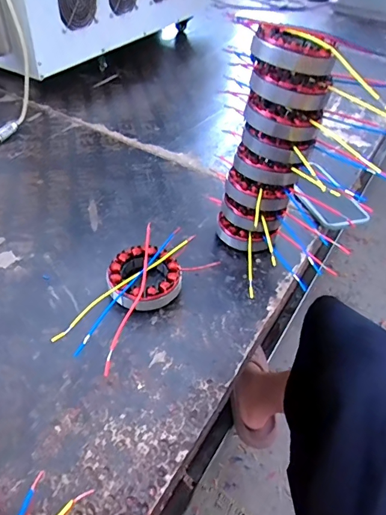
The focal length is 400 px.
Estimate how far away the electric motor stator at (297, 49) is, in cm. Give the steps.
Edges: (253, 37), (332, 68)
Real size ≈ 8.7 cm
Size in pixels = √((332 - 253)² + (68 - 37)²) = 85 px
Distance = focal length × real size / size in pixels = 400 × 8.7 / 85 = 40.9 cm
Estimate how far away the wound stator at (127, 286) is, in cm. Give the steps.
Edges: (83, 344), (194, 235)
Real size ≈ 18.1 cm
Size in pixels = √((194 - 83)² + (344 - 235)²) = 156 px
Distance = focal length × real size / size in pixels = 400 × 18.1 / 156 = 46.4 cm
